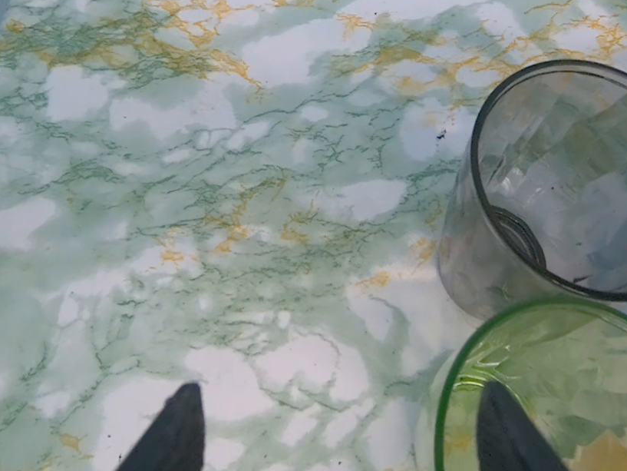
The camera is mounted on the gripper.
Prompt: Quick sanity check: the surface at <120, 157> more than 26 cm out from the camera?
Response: Yes

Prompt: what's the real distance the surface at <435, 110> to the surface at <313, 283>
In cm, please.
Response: 13.6 cm

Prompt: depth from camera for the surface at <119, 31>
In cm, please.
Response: 36.7 cm

